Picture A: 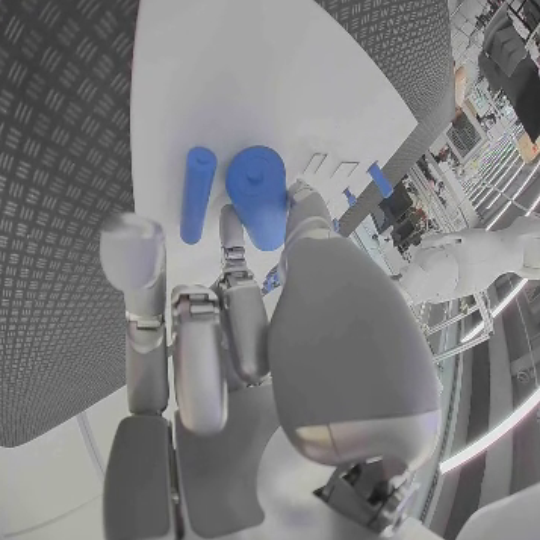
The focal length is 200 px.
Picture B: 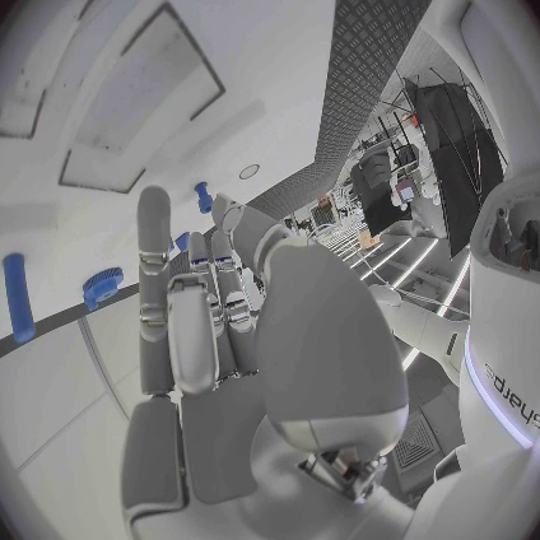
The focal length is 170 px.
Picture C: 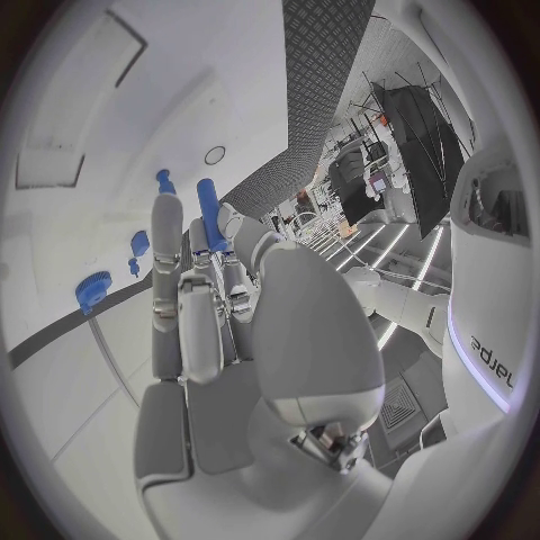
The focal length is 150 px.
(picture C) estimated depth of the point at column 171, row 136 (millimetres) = 76
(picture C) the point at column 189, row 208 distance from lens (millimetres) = 180
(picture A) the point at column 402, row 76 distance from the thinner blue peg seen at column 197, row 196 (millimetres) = 211
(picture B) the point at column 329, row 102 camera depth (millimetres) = 122
